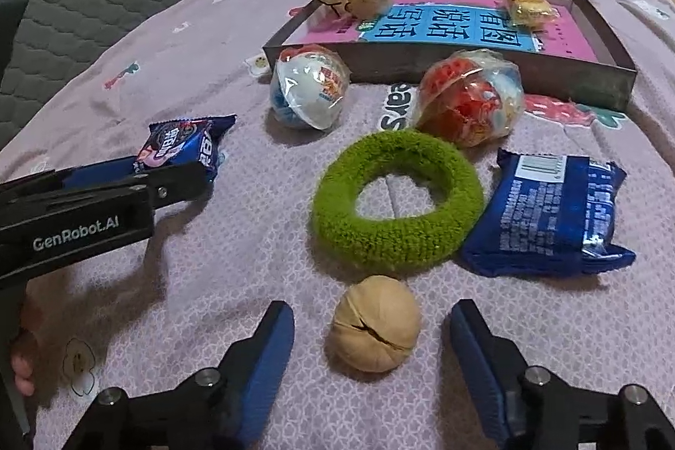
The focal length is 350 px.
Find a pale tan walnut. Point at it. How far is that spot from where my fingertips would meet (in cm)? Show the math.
Where the fingertips would meet: at (377, 314), depth ≈ 12.9 cm
Pale tan walnut: at (375, 327), depth ≈ 10.3 cm
Forward = object depth − fingertip depth = 10.3 − 12.9 = -2.6 cm
Right of the fingertips ≈ -0.1 cm
Down from the fingertips ≈ -0.3 cm
Distance = √(forward² + right² + down²) = √((-2.6)² + (-0.1)² + (-0.3)²) = 2.6 cm
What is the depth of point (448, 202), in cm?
14.1
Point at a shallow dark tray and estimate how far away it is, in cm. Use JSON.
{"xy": [615, 78], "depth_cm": 20.0}
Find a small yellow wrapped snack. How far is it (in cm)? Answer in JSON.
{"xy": [529, 6], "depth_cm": 27.6}
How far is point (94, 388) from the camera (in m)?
0.12
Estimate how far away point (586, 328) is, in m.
0.11
